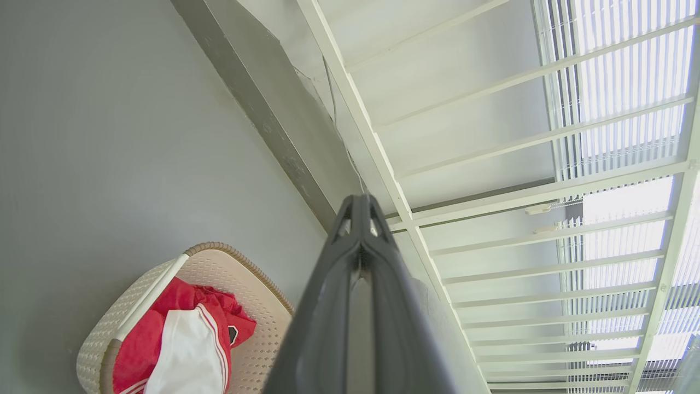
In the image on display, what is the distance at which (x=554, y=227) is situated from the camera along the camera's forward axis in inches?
39.40

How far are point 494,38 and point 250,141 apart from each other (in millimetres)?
802

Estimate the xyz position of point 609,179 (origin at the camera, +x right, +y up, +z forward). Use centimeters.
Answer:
(78.4, 2.8, 76.7)

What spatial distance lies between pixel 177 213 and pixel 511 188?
3.811ft

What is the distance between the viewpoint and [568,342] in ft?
4.165

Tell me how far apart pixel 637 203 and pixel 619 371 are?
3.376 ft

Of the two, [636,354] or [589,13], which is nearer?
[589,13]

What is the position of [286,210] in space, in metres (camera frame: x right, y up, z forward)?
(-0.177, -0.064, 0.763)

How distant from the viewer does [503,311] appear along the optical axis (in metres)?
1.264

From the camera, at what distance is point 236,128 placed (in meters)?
0.669

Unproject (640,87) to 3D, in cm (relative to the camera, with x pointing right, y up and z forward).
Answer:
(80.1, 27.6, 68.1)

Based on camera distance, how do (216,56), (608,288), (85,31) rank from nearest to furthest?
(85,31), (216,56), (608,288)

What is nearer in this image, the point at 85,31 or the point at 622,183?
the point at 85,31

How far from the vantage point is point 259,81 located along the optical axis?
2.224 ft

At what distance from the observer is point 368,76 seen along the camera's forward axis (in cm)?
96.5

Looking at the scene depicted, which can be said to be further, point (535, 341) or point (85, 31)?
point (535, 341)

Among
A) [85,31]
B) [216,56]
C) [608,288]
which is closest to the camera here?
[85,31]

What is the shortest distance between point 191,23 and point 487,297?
1504 millimetres

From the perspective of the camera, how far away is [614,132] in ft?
2.615

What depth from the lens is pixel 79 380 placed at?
299 mm

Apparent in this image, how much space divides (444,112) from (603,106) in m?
0.455

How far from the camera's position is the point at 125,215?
0.411 meters
